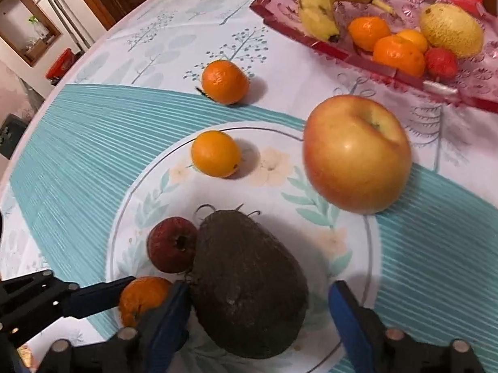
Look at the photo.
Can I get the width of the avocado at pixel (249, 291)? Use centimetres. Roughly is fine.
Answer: 6
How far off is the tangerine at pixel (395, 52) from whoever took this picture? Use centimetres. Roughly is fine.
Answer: 14
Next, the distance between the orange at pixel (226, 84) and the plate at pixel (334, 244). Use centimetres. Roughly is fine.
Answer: 14
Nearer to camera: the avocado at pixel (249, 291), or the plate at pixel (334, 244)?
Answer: avocado
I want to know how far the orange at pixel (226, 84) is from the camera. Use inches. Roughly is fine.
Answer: 7
